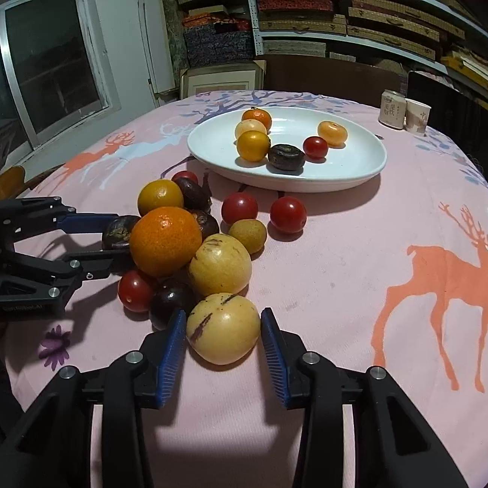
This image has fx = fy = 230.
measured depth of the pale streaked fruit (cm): 10.8
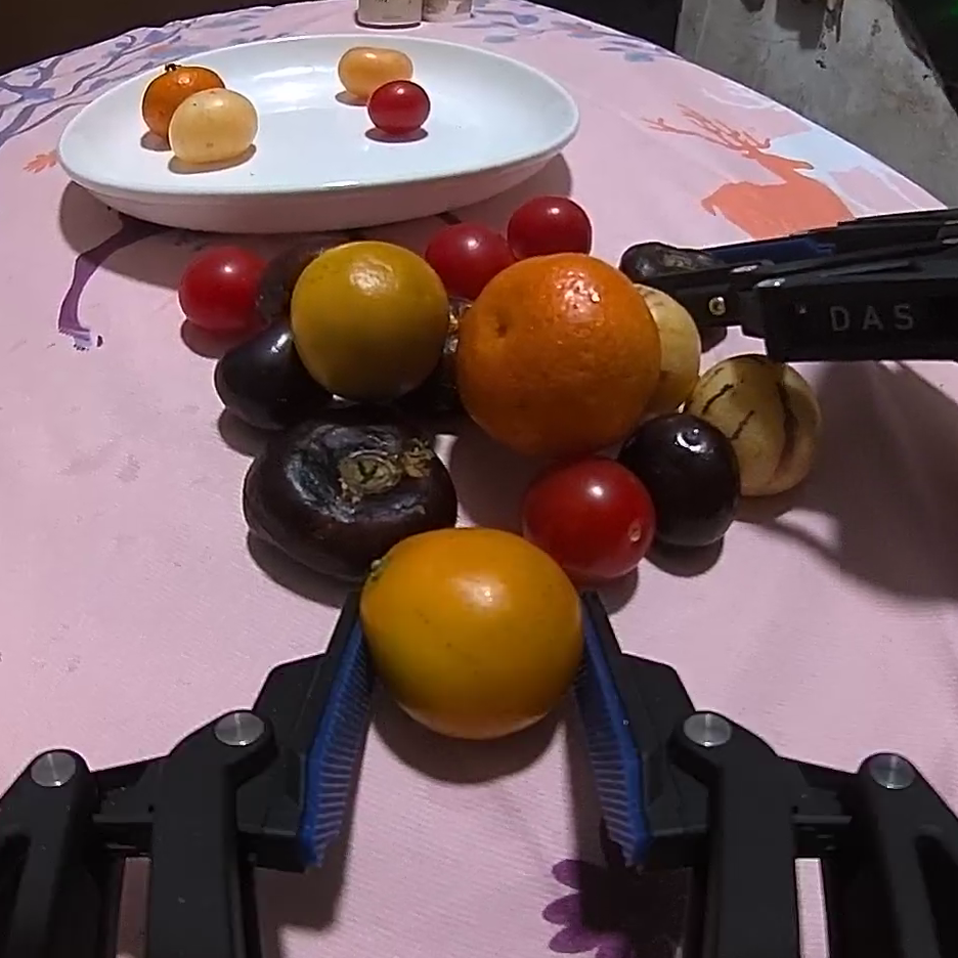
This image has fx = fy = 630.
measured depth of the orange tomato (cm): 9.4
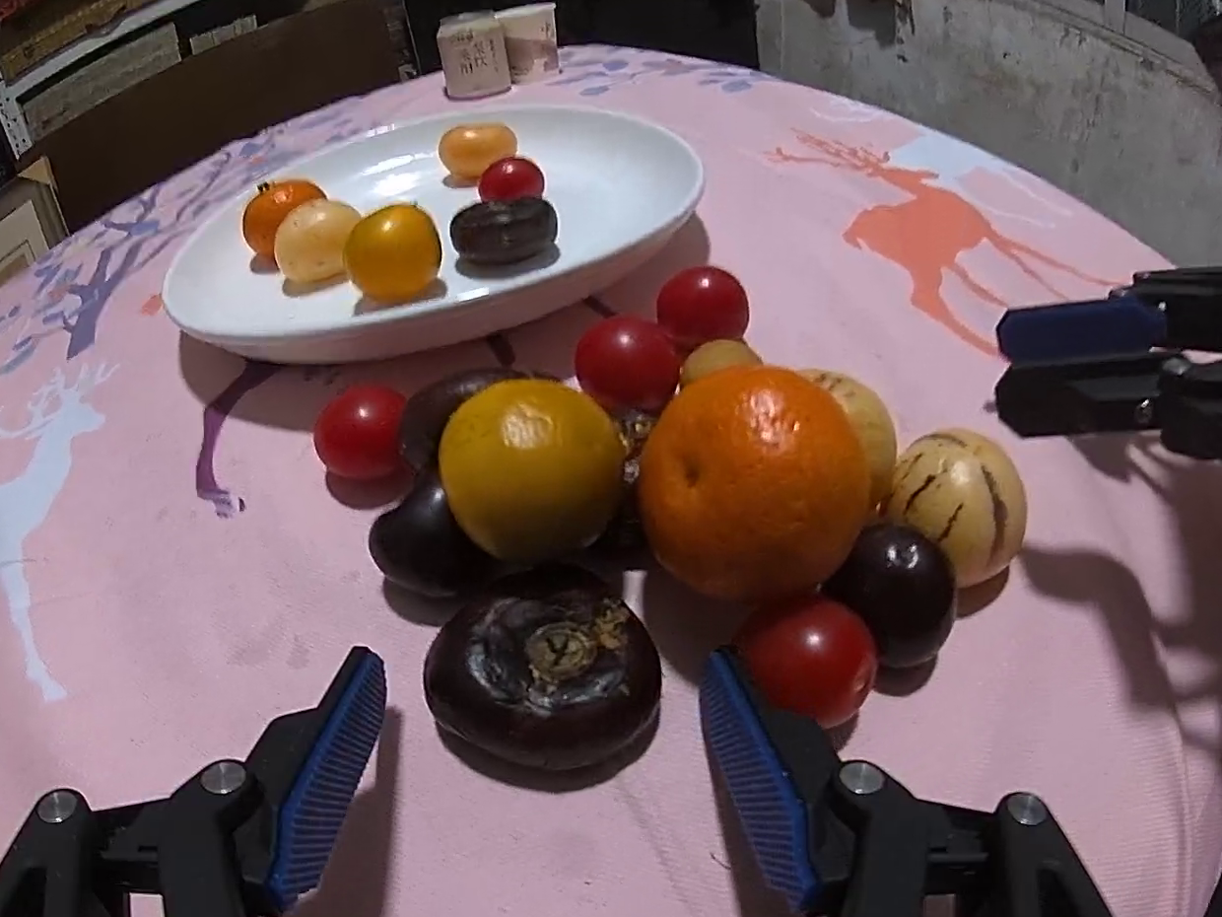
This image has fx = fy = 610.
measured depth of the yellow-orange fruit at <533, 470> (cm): 11.1
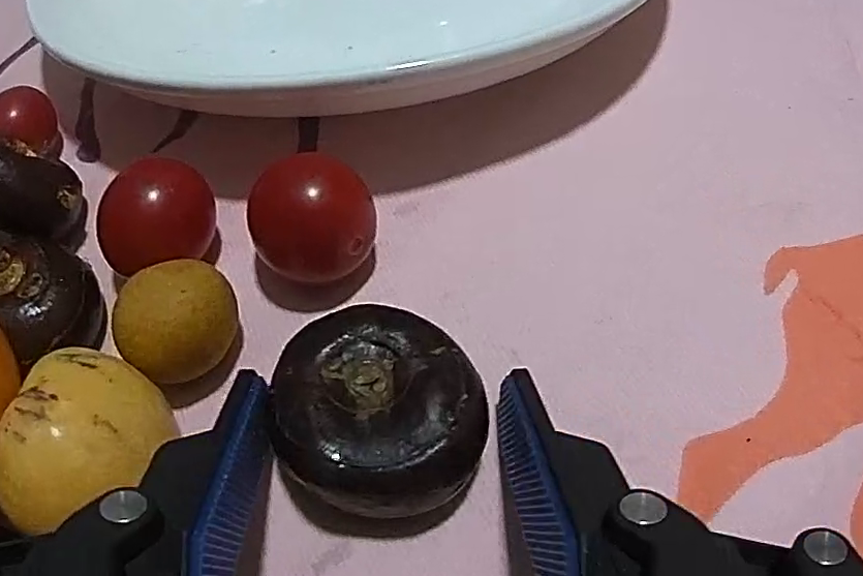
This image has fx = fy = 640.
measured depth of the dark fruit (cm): 10.8
